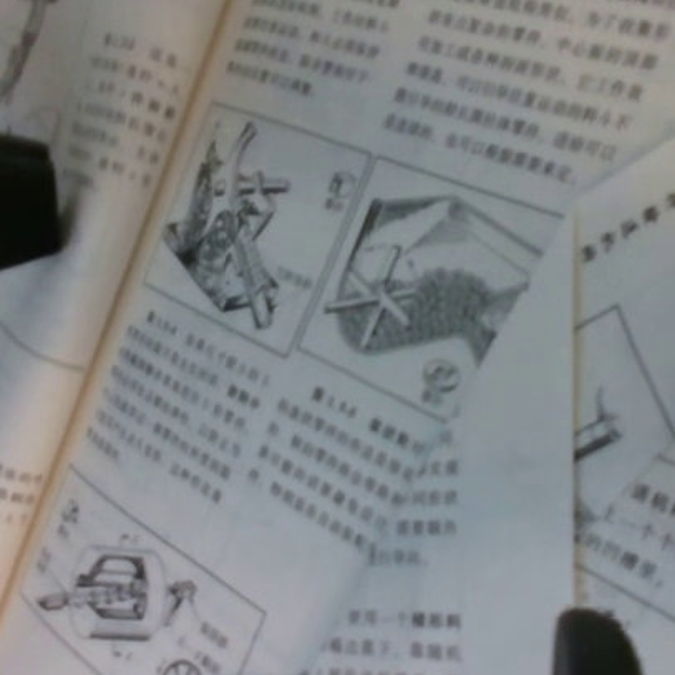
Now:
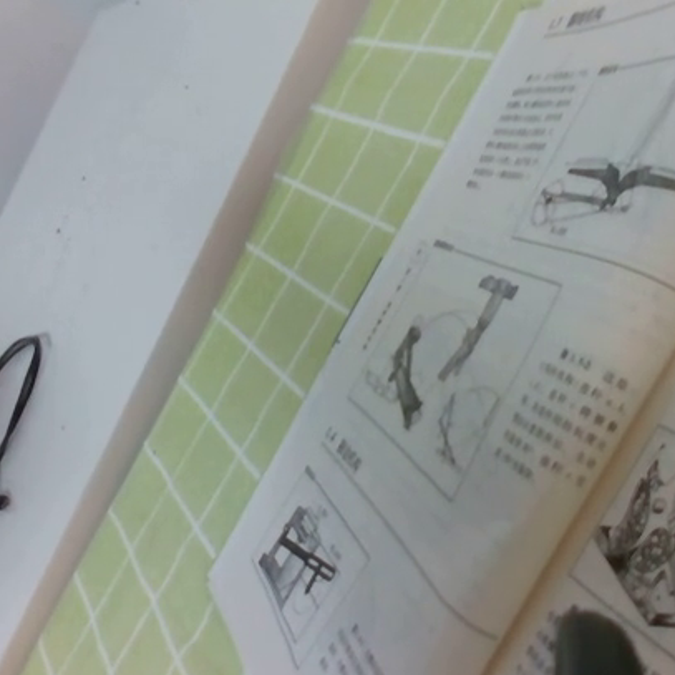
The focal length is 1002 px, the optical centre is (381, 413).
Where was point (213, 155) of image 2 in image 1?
out of view
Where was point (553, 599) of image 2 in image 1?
[131, 312]
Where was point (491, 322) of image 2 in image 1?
[39, 34]
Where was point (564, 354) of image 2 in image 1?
[107, 39]
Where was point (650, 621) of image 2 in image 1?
[223, 307]
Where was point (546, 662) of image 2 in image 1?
[130, 377]
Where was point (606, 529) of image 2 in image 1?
[173, 226]
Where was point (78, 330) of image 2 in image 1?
out of view
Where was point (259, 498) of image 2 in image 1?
out of view
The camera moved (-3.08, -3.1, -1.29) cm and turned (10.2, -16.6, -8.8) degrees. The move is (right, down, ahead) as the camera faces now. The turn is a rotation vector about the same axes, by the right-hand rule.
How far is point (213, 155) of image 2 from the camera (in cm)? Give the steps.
Match in image 1: out of view, so can't triangulate
Depth by eye ≈ 62.4 cm
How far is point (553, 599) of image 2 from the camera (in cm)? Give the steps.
Match in image 1: (131, 312)
Lens distortion: small
Without the rotation = (131, 312) rotated by (-10.2, 16.6, 8.8) degrees = (430, 478)
Disparity in x = 430 - 553 = -123 px
Pixels from centre = 430 - 381 = 49 px
Depth = (focal length · move right - pixels from centre · move ahead) / disparity = (1002 · (-3.08) - 49 · (-1.29)) / (-123) = (-3086.16 - (-63.21)) / (-123) = -3022.95 / (-123) = 24.6 cm
